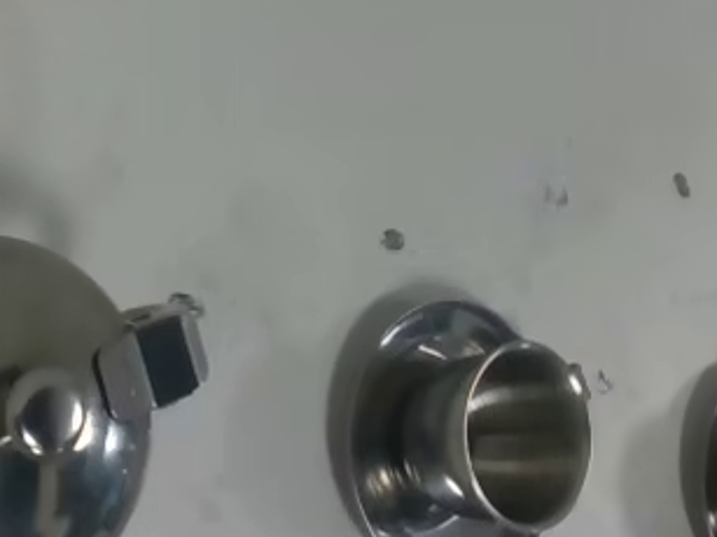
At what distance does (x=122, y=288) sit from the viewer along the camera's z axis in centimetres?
39.8

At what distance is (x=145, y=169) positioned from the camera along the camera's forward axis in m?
0.407

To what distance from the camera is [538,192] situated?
20.63 inches

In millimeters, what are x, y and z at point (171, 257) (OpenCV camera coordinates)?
(-54, -3, 410)

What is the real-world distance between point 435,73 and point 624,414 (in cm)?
15.1

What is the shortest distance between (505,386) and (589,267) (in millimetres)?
96

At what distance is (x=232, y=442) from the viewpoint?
1.370 feet

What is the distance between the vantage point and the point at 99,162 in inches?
15.61

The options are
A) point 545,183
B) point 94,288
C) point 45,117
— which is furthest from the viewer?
point 545,183

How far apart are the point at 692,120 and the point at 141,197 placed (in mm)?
277

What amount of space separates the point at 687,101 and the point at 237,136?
0.783 feet

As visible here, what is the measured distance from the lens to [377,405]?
1.475ft

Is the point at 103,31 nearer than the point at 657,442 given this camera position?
Yes

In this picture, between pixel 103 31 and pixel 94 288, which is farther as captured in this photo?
pixel 103 31

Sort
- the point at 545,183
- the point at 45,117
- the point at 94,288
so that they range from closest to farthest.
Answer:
the point at 94,288, the point at 45,117, the point at 545,183

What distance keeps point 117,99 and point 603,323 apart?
0.223 meters

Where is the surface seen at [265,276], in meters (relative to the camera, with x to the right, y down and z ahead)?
(-0.029, 0.003, 0.433)

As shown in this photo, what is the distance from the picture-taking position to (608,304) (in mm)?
544

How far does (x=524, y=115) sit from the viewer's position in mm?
523

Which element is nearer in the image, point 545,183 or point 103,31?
point 103,31

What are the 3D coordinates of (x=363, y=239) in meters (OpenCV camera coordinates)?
(0.002, -0.010, 0.461)

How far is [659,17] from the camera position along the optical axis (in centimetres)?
58.6

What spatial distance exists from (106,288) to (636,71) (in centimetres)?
26.8
